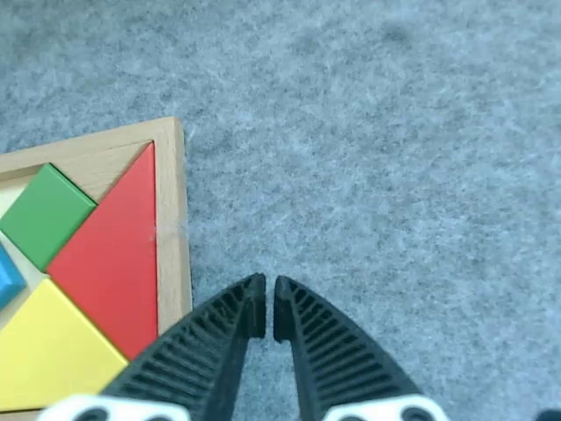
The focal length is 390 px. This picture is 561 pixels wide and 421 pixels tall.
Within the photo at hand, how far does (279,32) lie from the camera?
0.18 meters

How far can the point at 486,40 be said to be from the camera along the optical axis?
160 millimetres

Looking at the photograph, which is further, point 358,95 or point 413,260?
point 358,95

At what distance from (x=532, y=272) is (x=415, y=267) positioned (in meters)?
0.04

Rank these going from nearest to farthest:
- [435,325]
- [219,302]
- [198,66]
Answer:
[219,302] < [435,325] < [198,66]

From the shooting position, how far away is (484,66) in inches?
6.20

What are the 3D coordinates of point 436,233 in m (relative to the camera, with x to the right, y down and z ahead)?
(0.053, 0.008, 0.145)

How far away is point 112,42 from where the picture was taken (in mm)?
201

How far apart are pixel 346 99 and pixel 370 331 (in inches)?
3.67

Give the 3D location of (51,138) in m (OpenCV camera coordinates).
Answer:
(-0.117, -0.035, 0.194)

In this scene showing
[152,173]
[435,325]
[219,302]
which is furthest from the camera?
[152,173]

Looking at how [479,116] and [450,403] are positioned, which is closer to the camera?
[450,403]

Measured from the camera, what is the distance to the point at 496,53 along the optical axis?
0.518ft

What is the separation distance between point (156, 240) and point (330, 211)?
0.07 m

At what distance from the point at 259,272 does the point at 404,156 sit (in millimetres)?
73

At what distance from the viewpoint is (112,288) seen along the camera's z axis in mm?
156

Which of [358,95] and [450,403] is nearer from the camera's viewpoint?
[450,403]

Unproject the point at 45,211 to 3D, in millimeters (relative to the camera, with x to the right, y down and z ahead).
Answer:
(-105, 0, 170)

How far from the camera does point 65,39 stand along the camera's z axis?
0.21m

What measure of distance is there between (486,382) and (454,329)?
19 mm

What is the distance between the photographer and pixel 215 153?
17.2 centimetres

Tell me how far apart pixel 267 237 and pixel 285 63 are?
7.9cm

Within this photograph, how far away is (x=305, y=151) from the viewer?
0.16m
